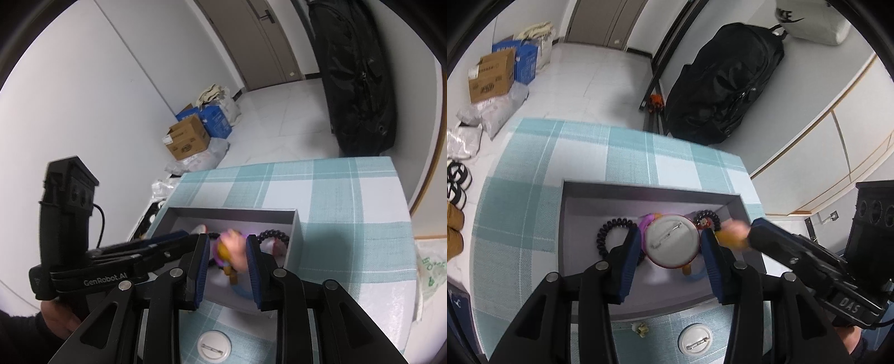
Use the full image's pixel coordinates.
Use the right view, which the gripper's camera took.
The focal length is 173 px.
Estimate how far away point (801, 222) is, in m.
1.33
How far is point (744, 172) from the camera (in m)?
0.34
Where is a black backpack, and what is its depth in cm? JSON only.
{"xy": [727, 84], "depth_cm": 34.2}
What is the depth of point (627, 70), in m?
1.30
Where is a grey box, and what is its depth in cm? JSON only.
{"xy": [642, 187], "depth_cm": 13.7}
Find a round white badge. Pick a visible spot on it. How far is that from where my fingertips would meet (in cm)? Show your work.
Where the fingertips would meet: pixel (669, 235), depth ≈ 13.1 cm
Round white badge: pixel (671, 241), depth ≈ 11.9 cm
Forward = object depth − fingertip depth = 11.9 − 13.1 = -1.2 cm
Right of the fingertips ≈ 0.1 cm
Down from the fingertips ≈ 0.1 cm
Total distance = √(forward² + right² + down²) = √((-1.2)² + 0.1² + 0.1²) = 1.2 cm
